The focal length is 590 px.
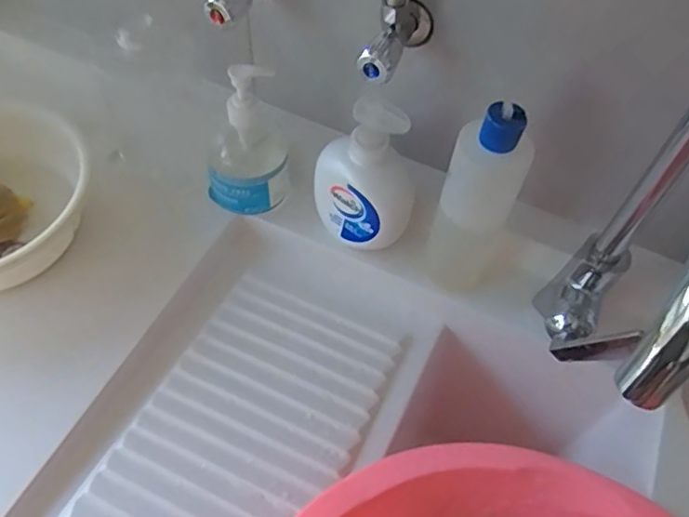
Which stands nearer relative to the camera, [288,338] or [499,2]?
[499,2]

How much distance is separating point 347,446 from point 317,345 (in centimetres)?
11.1

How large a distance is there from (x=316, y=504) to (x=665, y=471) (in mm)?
324

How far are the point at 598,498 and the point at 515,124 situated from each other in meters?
0.302

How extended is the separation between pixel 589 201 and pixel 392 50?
239mm

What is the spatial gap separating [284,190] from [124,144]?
20.7 cm

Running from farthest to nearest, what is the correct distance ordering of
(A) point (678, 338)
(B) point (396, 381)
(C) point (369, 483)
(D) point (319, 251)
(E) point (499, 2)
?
(D) point (319, 251), (B) point (396, 381), (E) point (499, 2), (C) point (369, 483), (A) point (678, 338)

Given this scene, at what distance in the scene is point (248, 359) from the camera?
1.906 ft

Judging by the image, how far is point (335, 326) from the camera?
0.622 m

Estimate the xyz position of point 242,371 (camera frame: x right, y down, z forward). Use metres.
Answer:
(-0.099, 0.110, 0.572)

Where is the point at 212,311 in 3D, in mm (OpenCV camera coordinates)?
(-137, 55, 611)

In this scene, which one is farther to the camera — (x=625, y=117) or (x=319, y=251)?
(x=319, y=251)

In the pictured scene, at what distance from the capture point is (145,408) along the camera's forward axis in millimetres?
544

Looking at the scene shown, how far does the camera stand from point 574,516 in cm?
47.4

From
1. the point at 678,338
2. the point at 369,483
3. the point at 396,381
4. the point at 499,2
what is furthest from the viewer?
the point at 396,381

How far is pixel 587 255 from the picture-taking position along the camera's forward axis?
1.715 feet

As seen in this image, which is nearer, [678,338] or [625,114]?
[678,338]

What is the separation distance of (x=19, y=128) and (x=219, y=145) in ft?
0.733

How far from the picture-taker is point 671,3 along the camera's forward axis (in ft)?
1.589

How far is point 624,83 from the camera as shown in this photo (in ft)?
1.719

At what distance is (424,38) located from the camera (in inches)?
21.17

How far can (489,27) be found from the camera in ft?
1.739

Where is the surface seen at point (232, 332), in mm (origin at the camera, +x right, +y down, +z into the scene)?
(-114, 75, 600)
